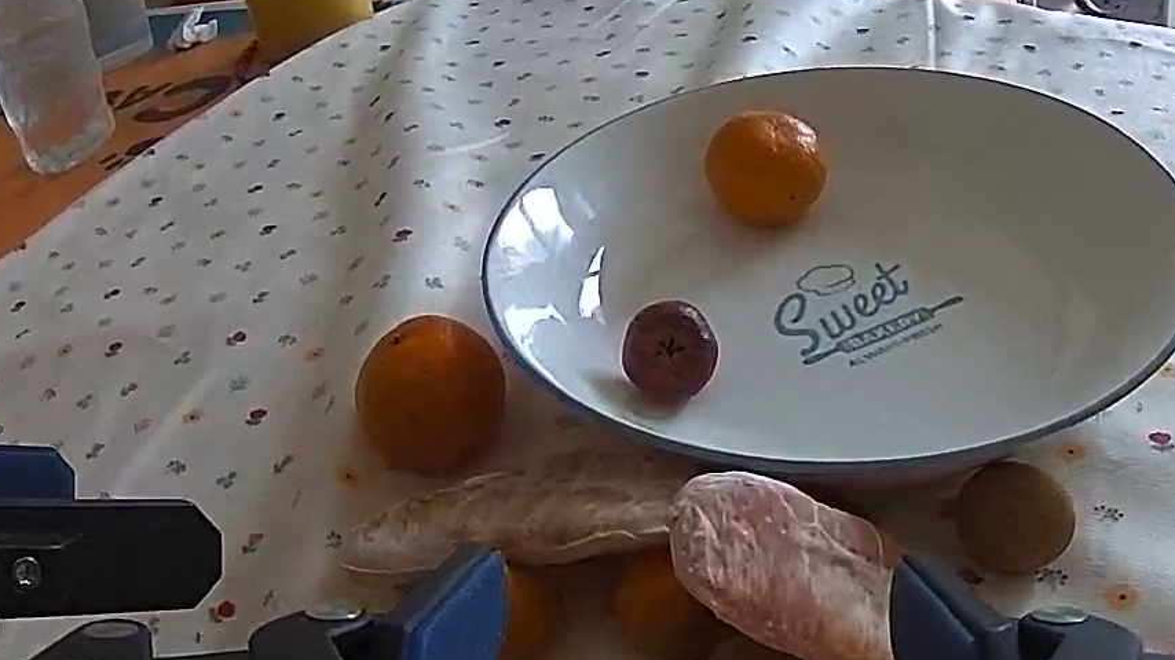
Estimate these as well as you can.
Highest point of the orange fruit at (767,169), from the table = 41mm
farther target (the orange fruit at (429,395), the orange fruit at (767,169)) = the orange fruit at (767,169)
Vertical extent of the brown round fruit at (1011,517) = 20mm
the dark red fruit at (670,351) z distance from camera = 276mm
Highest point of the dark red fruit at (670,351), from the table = 28mm
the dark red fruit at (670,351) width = 26mm
